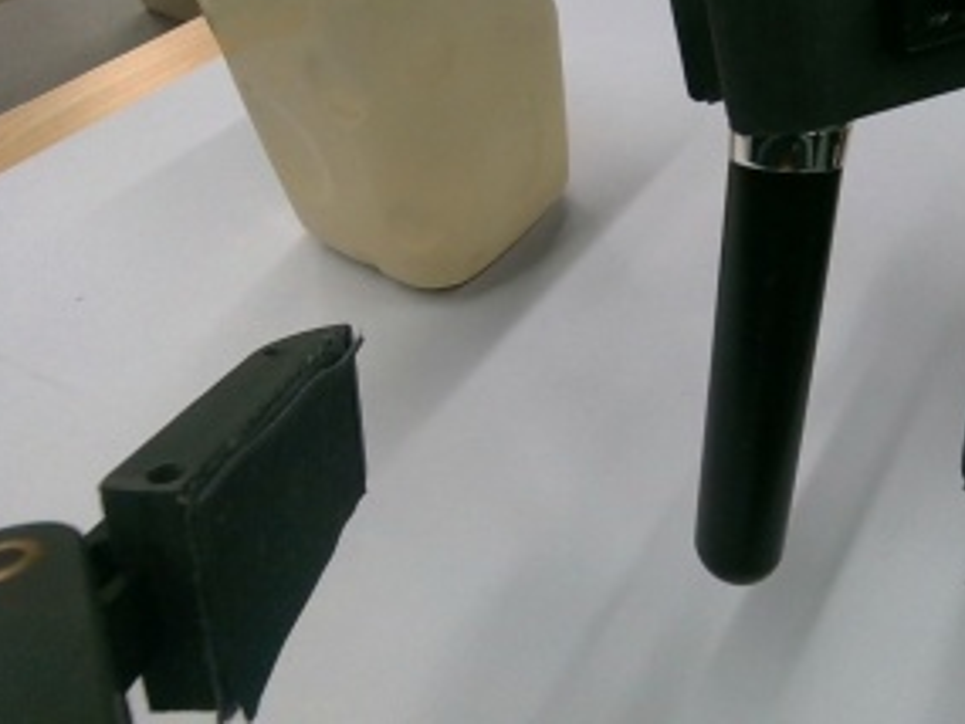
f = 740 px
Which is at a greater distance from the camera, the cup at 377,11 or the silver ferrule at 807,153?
cup
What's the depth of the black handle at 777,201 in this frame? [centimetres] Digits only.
10.0
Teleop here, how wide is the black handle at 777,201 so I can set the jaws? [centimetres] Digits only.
1.5
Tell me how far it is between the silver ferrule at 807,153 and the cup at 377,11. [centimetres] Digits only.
11.9
